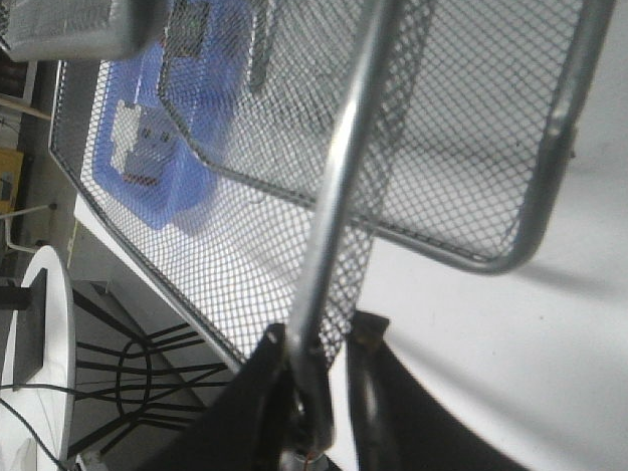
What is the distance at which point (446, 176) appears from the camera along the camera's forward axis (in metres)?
0.22

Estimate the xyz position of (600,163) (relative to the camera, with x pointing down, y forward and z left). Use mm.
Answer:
(-25, 172, -99)

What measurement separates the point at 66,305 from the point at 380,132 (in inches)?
38.59

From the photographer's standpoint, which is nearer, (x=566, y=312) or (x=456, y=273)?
(x=566, y=312)

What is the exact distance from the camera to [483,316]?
19.9 cm

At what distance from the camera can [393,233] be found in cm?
18.0

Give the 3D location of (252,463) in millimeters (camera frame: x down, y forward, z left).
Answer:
(30, 66, 8)

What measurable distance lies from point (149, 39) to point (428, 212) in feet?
0.54

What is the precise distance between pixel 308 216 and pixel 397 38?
185mm

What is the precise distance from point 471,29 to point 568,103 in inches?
4.25

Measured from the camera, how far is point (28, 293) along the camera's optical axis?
1.08 m

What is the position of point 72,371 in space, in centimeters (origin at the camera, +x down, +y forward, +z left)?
(23.9, 88.5, 42.5)

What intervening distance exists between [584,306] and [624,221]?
0.103 ft

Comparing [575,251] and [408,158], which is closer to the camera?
[575,251]

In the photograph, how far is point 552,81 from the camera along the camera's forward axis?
18.1 centimetres

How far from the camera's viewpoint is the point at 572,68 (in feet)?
0.38

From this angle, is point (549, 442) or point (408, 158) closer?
point (549, 442)

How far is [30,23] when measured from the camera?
0.555 feet

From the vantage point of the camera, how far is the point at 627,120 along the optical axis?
0.548 ft

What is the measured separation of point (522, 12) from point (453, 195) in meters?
0.07

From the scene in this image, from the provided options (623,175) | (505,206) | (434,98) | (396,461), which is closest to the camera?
(396,461)

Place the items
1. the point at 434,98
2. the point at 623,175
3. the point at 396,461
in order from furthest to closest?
1. the point at 434,98
2. the point at 623,175
3. the point at 396,461

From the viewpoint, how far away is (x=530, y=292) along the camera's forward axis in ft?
0.61
